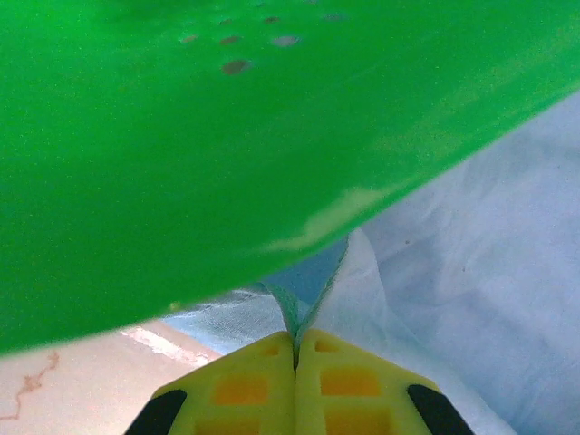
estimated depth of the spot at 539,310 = 25.0 cm
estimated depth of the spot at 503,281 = 22.0 cm
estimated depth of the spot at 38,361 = 12.8 cm
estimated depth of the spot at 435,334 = 21.1 cm
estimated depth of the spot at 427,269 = 19.0 cm
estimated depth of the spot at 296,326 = 9.2 cm
